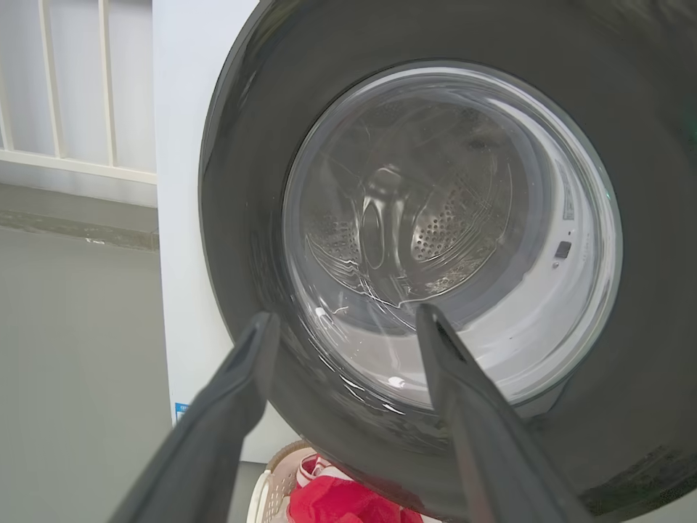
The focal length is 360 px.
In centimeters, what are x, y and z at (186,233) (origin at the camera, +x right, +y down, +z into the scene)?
(-17.6, -3.0, 38.9)

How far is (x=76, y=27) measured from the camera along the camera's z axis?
0.875 meters

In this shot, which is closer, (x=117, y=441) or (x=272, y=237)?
(x=272, y=237)

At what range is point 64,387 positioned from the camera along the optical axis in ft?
1.963

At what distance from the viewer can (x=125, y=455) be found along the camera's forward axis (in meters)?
0.521

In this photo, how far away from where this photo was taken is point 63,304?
0.781 m

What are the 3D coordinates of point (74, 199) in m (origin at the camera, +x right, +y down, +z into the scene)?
(-0.864, -0.195, 1.114)

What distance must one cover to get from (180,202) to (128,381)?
0.436 meters

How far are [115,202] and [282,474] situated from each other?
1059 millimetres

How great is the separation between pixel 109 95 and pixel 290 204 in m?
0.869

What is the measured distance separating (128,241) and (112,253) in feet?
0.177

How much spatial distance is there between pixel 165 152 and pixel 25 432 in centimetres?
48.7

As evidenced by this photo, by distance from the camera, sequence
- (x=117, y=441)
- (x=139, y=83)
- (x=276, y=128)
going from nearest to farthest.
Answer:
1. (x=276, y=128)
2. (x=117, y=441)
3. (x=139, y=83)

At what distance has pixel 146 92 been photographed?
93.0cm

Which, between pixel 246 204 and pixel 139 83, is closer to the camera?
pixel 246 204

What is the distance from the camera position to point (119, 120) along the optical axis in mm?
978

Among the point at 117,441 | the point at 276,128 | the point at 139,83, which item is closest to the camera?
the point at 276,128

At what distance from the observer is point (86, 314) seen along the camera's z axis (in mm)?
771

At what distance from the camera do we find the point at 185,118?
1.141ft

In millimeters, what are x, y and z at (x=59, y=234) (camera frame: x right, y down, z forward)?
(-848, -77, 1039)

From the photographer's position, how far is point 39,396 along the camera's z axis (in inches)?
22.52

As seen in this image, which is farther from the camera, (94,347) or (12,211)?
(12,211)

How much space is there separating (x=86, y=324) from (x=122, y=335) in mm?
85
